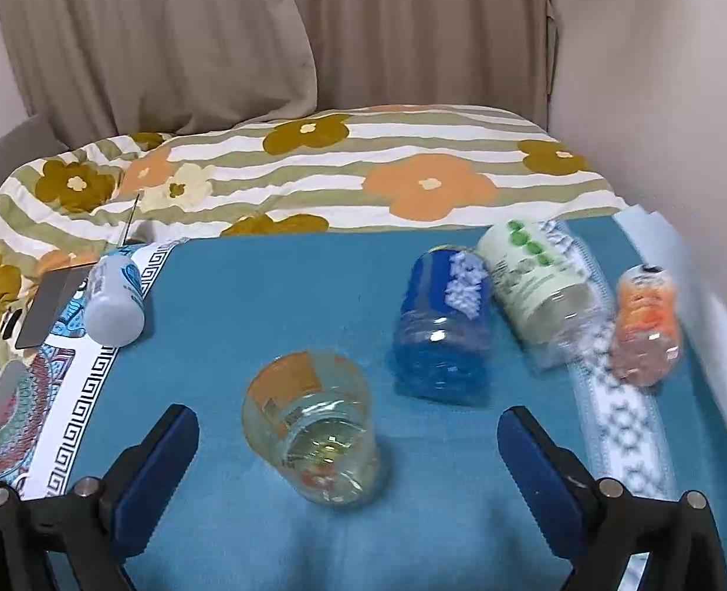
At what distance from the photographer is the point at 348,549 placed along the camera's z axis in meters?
0.166

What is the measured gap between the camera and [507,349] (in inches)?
9.85

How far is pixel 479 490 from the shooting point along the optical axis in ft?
0.601

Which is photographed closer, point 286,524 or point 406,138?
point 286,524

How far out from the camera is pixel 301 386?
160 mm

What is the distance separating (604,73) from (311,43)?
989mm

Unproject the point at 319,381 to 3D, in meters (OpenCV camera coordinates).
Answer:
(-0.020, 0.039, 0.161)

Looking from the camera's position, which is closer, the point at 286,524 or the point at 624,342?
the point at 286,524

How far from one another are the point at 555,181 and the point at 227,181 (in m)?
0.821

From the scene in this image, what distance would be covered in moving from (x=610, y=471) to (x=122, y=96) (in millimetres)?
1793

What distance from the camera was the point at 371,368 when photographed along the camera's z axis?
0.823 feet

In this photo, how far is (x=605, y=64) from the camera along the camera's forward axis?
0.717 meters

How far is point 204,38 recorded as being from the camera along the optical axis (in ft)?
3.234

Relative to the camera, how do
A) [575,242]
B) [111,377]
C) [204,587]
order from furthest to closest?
[575,242], [111,377], [204,587]

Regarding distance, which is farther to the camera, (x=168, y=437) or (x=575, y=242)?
(x=575, y=242)

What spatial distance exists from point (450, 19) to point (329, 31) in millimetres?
434

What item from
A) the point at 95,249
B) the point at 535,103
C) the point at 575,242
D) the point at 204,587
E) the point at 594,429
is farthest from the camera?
the point at 535,103

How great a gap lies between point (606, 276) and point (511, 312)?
0.466 ft

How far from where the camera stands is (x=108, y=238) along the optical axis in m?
0.816

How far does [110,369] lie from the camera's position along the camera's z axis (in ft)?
0.883

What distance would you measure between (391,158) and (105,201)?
97.2 centimetres

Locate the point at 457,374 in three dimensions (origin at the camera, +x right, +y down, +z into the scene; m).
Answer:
(0.056, 0.047, 0.209)

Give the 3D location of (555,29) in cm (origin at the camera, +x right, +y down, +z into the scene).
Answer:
(67.3, -92.1, 87.3)
